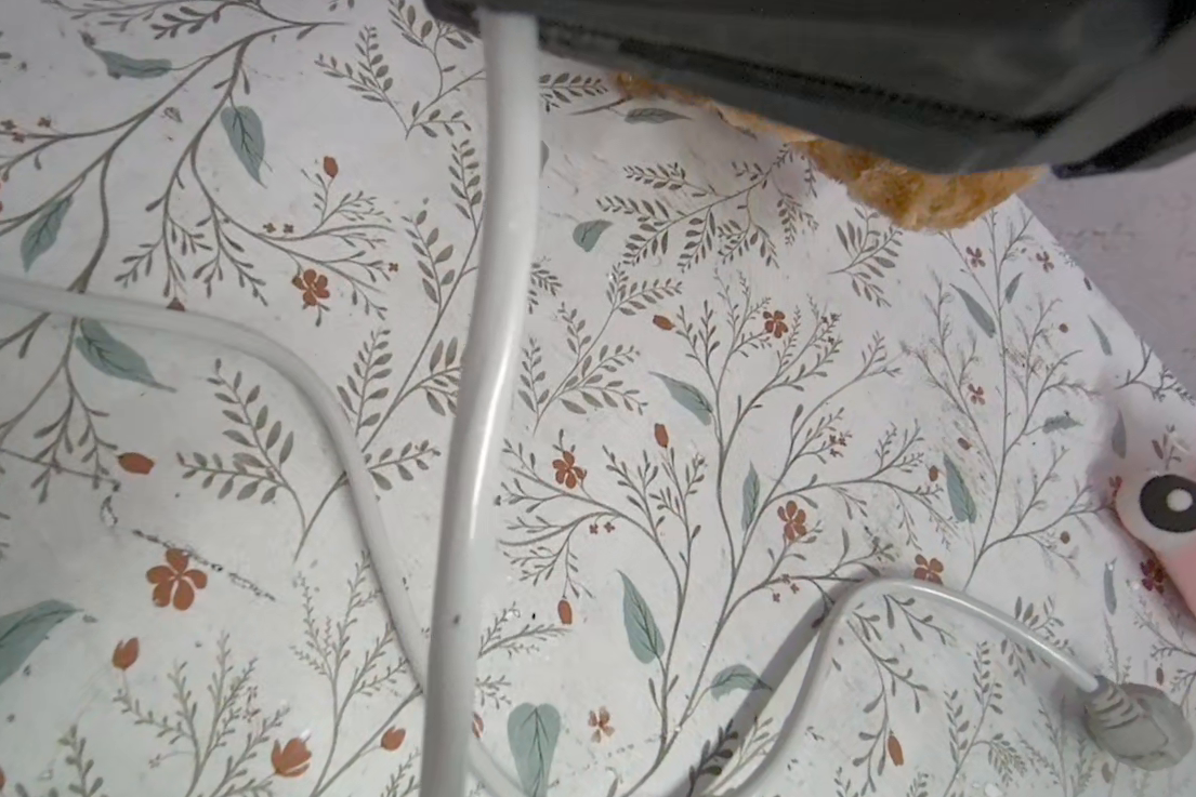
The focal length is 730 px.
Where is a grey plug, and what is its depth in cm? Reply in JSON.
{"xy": [1139, 727], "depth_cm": 32.4}
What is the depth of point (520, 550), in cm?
25.6
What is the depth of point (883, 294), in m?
0.36
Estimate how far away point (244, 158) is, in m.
0.26
